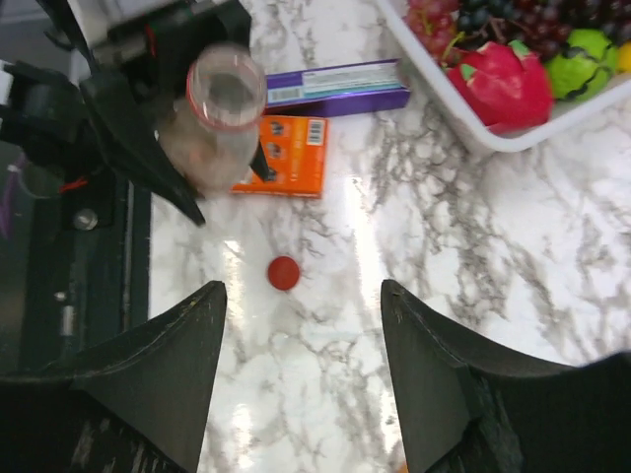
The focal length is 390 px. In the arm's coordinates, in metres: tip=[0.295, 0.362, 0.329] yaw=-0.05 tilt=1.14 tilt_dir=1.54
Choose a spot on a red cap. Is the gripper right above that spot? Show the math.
Red cap: at (283, 271)
Spot straight below the gripper: (325, 327)
Error right in the image ≈ -0.047 m
Error up in the image ≈ 0.065 m
Image right, in the arm's axes = (cos(yaw), sin(yaw)) = (cos(-0.05), sin(-0.05)) = (0.999, -0.050)
Image up, in the arm's axes = (-sin(yaw), cos(yaw)) = (0.050, 0.999)
Move = error right · image right + error up · image up = -0.047 · (0.999, -0.050) + 0.065 · (0.050, 0.999) = (-0.044, 0.067) m
Target = tip + move = (0.295, 0.362) + (-0.044, 0.067) = (0.251, 0.429) m
Length of the move = √((-0.044)² + 0.067²) = 0.080 m
Lined up (within 0.02 m)? 0.080 ≥ 0.02, so no
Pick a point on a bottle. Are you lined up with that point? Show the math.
Bottle: at (209, 133)
Spot straight below the gripper: (325, 327)
Error right in the image ≈ -0.050 m
Error up in the image ≈ 0.087 m
Image right, in the arm's axes = (cos(yaw), sin(yaw)) = (cos(-0.05), sin(-0.05)) = (0.999, -0.050)
Image up, in the arm's axes = (-sin(yaw), cos(yaw)) = (0.050, 0.999)
Move = error right · image right + error up · image up = -0.050 · (0.999, -0.050) + 0.087 · (0.050, 0.999) = (-0.046, 0.089) m
Target = tip + move = (0.295, 0.362) + (-0.046, 0.089) = (0.249, 0.451) m
Length of the move = √((-0.046)² + 0.089²) = 0.100 m
Lined up (within 0.02 m)? 0.100 ≥ 0.02, so no
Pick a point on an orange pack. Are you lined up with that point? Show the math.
Orange pack: at (292, 140)
Spot straight below the gripper: (325, 327)
Error right in the image ≈ -0.036 m
Error up in the image ≈ 0.227 m
Image right, in the arm's axes = (cos(yaw), sin(yaw)) = (cos(-0.05), sin(-0.05)) = (0.999, -0.050)
Image up, in the arm's axes = (-sin(yaw), cos(yaw)) = (0.050, 0.999)
Move = error right · image right + error up · image up = -0.036 · (0.999, -0.050) + 0.227 · (0.050, 0.999) = (-0.025, 0.229) m
Target = tip + move = (0.295, 0.362) + (-0.025, 0.229) = (0.270, 0.591) m
Length of the move = √((-0.025)² + 0.229²) = 0.230 m
Lined up (within 0.02 m)? 0.230 ≥ 0.02, so no
